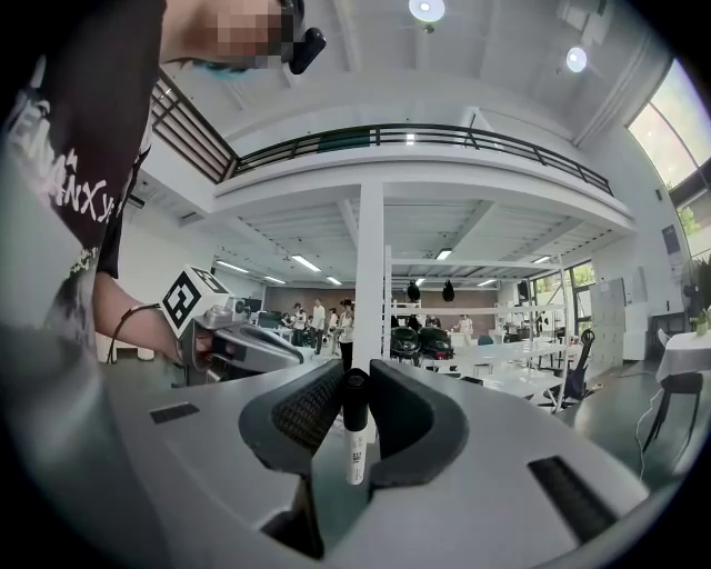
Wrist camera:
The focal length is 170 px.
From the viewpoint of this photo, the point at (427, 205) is 7.2 ft away.
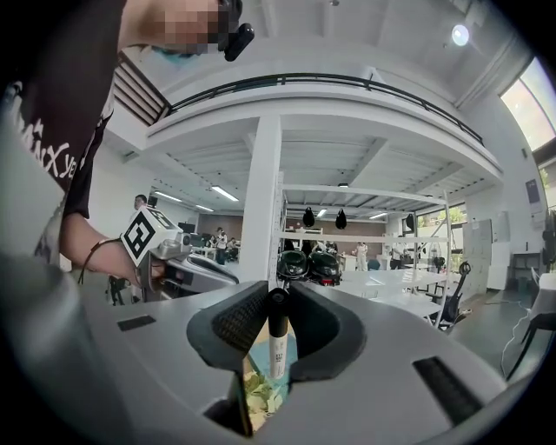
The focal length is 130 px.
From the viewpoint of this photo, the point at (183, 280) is 0.5 ft away.
